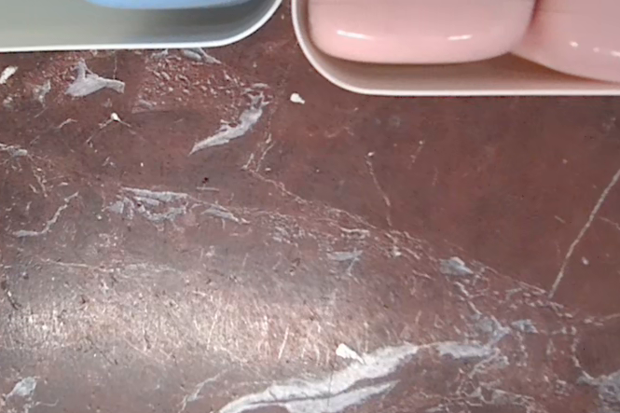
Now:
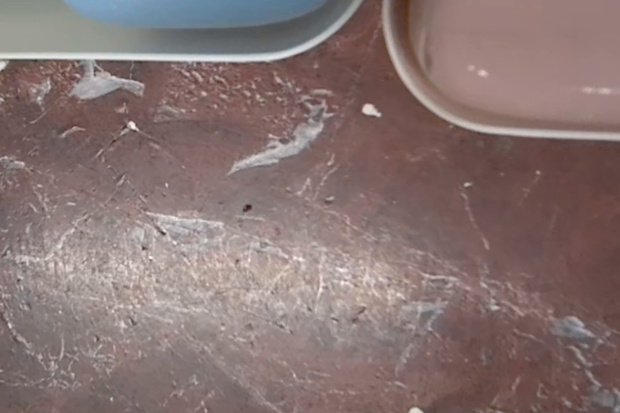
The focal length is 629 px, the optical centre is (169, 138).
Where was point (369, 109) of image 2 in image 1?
[295, 97]
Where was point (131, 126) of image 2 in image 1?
[114, 117]
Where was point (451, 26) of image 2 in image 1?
[320, 0]
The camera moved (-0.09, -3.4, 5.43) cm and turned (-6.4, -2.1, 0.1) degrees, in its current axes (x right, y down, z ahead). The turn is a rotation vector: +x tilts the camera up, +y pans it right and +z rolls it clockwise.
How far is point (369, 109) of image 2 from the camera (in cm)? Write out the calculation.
Match in image 1: (295, 97)
Lens distortion: small
Without the rotation = (295, 97) rotated by (6.4, 2.1, -0.1) degrees = (321, 25)
Shift in y = 25 - 109 = -84 px
Pixels from centre = 25 - 138 = -113 px
Depth = (focal length * move down - pixels from centre * move ahead) / shift = (629 * (-3.4) - (-113) * 5.43) / (-84) = (-2138.6 - (-613.59)) / (-84) = -1525.01 / (-84) = 18.2 cm
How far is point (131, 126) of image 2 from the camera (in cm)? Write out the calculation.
Match in image 1: (114, 117)
Lens distortion: small
Without the rotation = (114, 117) rotated by (6.4, 2.1, -0.1) degrees = (137, 46)
Shift in y = 46 - 126 = -80 px
Pixels from centre = 46 - 138 = -92 px
Depth = (focal length * move down - pixels from centre * move ahead) / shift = (629 * (-3.4) - (-92) * 5.43) / (-80) = (-2138.6 - (-499.56)) / (-80) = -1639.04 / (-80) = 20.5 cm
